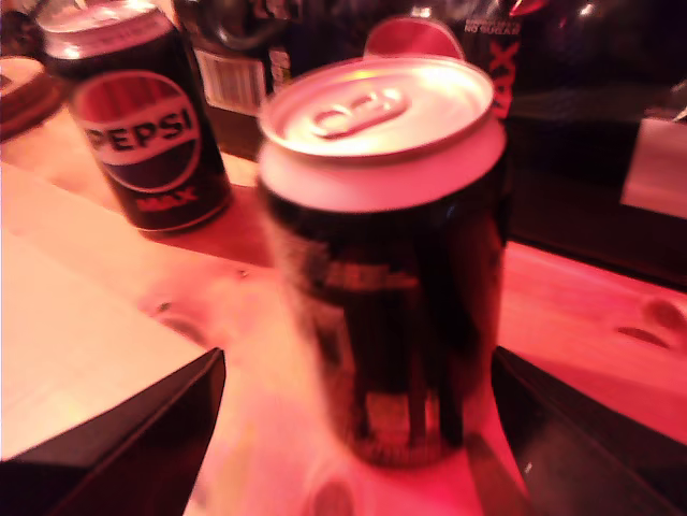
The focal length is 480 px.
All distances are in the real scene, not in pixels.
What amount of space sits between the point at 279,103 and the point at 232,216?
0.185 m

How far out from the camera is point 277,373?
0.198 metres

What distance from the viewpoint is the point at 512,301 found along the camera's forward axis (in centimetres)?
21.2

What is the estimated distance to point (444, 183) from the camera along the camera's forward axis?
101 millimetres

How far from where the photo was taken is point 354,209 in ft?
0.328

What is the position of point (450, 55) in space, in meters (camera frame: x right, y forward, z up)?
(0.043, 0.212, 0.089)

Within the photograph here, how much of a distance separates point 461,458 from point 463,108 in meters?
0.114

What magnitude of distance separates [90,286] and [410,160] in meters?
0.222

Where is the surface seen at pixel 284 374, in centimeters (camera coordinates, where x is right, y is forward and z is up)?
(-2.7, 19.7, -4.6)

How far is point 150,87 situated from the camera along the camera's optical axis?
0.236 m

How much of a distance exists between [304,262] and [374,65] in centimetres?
5.7

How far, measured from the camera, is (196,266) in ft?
0.855

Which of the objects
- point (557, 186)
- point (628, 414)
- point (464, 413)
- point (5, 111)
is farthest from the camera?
point (5, 111)

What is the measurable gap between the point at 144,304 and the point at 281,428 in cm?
10.7

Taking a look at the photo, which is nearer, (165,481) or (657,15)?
(165,481)

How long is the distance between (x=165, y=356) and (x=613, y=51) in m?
0.214

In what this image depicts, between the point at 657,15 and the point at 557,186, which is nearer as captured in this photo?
the point at 657,15

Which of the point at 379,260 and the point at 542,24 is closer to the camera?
the point at 379,260

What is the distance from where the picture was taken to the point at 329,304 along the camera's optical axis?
0.383 feet

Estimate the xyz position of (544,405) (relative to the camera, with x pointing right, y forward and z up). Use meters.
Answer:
(0.041, 0.102, -0.030)

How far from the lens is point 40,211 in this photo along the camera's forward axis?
0.329 meters

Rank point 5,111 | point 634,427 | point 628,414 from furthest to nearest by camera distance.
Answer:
point 5,111 > point 628,414 > point 634,427

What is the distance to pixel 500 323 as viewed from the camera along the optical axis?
204mm
